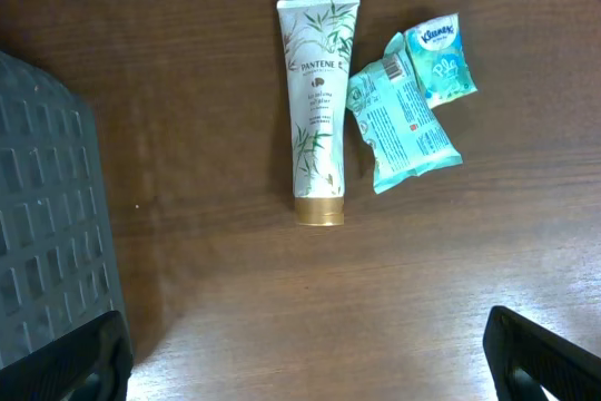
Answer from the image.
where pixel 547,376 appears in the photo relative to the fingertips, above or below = Below.
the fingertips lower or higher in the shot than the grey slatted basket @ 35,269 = Lower.
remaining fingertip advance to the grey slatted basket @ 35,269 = 5.0 inches.
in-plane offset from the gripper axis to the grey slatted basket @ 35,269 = 7.3 inches left; 3.0 inches down.
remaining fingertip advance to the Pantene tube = 11.6 inches.
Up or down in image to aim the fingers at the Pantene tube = Up.
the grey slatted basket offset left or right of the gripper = 7.3 inches left.
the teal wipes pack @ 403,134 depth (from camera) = 12.9 inches.
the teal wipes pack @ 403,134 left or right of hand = Right.
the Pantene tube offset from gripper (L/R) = 0.4 inches right.
